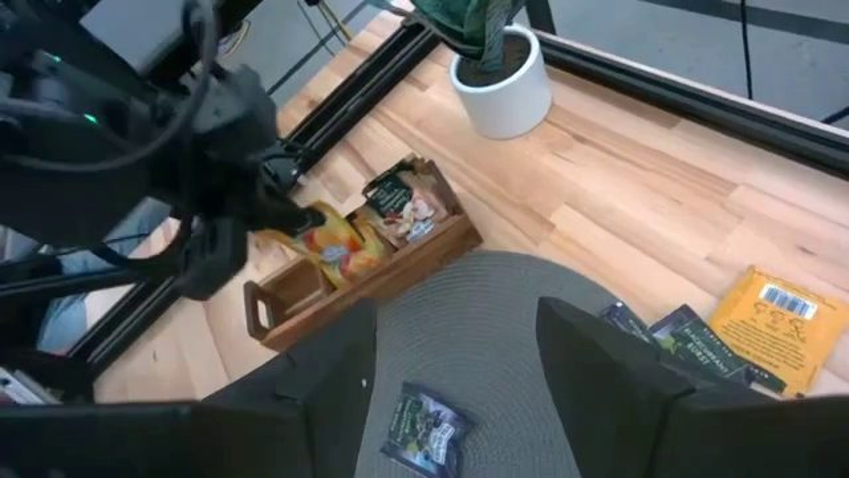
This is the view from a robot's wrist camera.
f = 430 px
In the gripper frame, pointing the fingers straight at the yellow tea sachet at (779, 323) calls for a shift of 24 centimeters to the right and 10 centimeters down.
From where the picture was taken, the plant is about 38 centimeters away.
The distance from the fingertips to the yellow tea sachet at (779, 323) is 30 centimeters.
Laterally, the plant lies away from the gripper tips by 3 centimeters to the right.
